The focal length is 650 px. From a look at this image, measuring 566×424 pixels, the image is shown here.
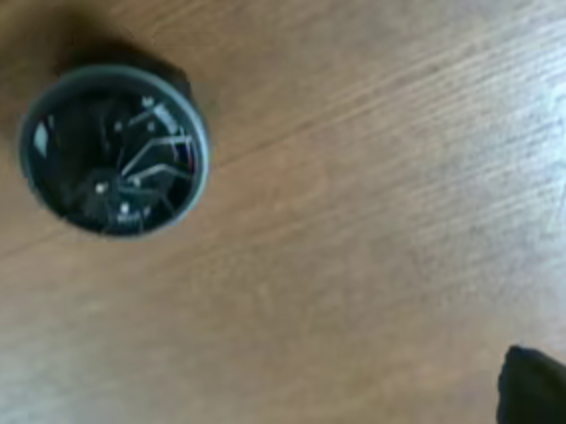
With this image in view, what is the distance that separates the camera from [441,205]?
0.212 meters

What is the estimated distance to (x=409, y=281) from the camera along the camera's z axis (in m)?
0.225

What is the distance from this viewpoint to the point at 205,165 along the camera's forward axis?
0.570 feet

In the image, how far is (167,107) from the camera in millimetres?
165

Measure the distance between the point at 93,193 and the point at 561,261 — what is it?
147 millimetres

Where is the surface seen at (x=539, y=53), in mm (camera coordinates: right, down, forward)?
(68, -43, 189)

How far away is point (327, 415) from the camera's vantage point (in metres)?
0.255

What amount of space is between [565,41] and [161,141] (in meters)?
0.111

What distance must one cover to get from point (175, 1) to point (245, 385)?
142mm

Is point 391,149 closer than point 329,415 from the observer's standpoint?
Yes

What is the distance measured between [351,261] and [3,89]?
12.3cm

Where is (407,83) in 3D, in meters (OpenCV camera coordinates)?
(0.034, -0.037, 0.190)

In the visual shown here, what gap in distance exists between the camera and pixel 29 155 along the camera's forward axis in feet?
0.549

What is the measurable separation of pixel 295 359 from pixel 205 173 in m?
0.094

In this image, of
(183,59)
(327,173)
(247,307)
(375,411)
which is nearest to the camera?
(183,59)

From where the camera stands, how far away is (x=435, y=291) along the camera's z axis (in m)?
0.228

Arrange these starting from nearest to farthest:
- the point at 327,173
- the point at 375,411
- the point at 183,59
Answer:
the point at 183,59
the point at 327,173
the point at 375,411

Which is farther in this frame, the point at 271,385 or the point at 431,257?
the point at 271,385

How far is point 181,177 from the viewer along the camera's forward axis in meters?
0.173

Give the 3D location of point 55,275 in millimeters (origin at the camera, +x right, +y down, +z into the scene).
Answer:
(-79, 22, 217)

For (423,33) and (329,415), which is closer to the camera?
(423,33)

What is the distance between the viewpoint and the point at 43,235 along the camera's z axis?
20.9 centimetres

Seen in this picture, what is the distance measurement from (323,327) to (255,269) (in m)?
0.033
